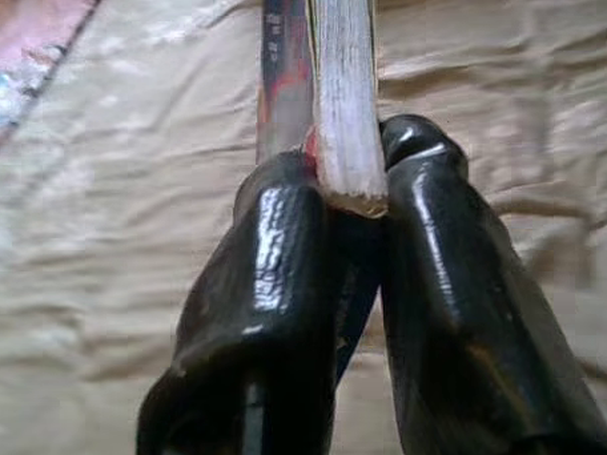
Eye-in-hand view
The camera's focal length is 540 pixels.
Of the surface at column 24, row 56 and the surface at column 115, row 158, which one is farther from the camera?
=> surface at column 24, row 56
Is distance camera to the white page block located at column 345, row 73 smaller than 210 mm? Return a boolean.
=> True
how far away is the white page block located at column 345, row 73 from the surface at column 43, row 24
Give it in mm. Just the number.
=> 995
